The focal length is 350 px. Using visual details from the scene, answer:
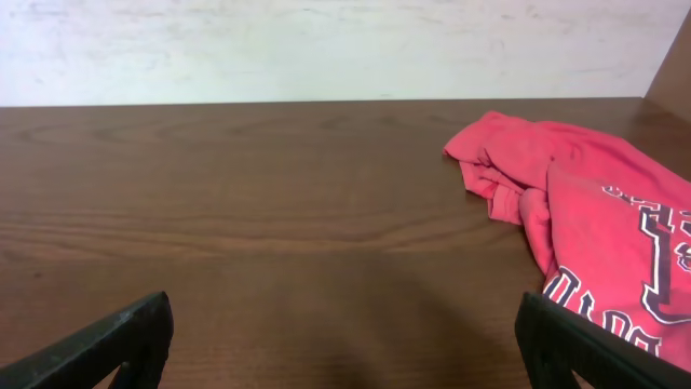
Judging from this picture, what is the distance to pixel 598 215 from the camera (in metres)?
0.31

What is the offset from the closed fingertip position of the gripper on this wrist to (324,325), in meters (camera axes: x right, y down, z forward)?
(-0.013, 0.064, 0.165)

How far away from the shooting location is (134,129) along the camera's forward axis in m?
0.52

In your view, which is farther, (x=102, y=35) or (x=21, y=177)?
(x=102, y=35)

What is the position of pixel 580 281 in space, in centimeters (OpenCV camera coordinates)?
(18.1, 6.7, 26.3)

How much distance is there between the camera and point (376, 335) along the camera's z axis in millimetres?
253

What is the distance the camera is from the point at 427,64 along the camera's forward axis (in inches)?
22.19

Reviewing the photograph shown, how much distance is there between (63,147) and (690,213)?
733mm

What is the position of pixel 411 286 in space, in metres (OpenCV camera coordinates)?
(0.057, 0.077, 0.287)

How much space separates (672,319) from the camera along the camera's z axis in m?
0.25

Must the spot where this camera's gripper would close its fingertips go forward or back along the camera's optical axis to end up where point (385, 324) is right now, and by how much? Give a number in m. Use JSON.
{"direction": "forward", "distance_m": 0.165}

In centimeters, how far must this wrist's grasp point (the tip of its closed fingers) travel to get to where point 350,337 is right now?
17.2

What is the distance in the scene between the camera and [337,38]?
1.759 feet

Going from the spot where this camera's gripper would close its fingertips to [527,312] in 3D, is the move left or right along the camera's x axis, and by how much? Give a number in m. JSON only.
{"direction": "right", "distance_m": 0.048}

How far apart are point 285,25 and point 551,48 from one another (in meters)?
0.42

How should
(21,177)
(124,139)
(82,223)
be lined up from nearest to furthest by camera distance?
(82,223) → (21,177) → (124,139)

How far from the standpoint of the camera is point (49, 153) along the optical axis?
0.47 m

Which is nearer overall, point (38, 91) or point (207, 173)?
point (207, 173)

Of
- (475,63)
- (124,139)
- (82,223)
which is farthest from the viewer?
(475,63)

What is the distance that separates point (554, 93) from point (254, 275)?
58.4 centimetres

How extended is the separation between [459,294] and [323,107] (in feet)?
1.28

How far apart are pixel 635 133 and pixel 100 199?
70.1 centimetres

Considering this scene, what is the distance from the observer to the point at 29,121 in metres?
0.55

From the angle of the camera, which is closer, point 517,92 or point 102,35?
point 102,35

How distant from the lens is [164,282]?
29.5 cm

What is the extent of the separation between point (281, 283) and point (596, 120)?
0.53m

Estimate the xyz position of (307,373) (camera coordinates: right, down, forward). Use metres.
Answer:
(-0.023, 0.120, 0.232)
